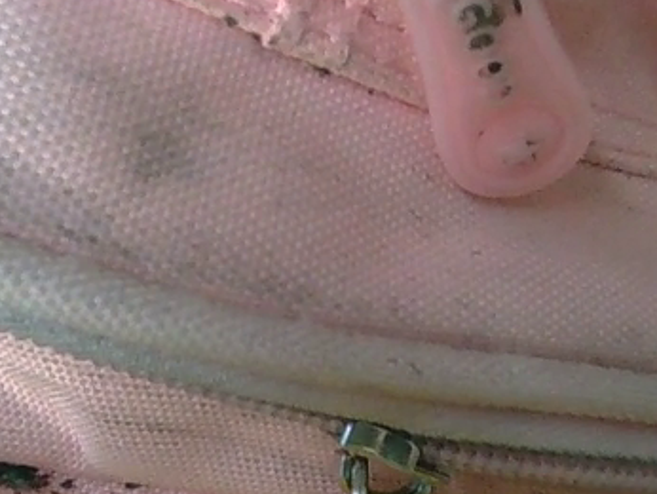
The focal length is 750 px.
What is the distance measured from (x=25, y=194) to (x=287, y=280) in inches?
0.98

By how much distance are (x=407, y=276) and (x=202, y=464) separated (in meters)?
0.03

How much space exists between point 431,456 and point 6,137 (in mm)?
52

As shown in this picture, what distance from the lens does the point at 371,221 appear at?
0.252 feet

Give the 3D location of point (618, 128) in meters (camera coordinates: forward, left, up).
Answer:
(0.087, -0.034, 0.014)

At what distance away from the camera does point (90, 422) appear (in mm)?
76

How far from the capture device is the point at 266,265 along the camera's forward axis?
0.07m

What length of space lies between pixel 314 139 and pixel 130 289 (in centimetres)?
2.3

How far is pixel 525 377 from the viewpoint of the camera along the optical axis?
0.08 m

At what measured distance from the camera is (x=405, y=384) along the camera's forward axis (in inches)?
2.95

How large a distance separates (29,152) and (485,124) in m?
0.04

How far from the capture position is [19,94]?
6.7 centimetres

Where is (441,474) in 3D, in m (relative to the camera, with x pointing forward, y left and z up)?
(0.080, -0.012, -0.024)

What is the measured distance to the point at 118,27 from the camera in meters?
0.07

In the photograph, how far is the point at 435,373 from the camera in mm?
76

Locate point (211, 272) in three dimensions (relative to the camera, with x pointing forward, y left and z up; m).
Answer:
(0.071, 0.011, -0.002)

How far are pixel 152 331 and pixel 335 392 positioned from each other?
0.063 feet

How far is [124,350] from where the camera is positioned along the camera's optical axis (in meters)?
0.07
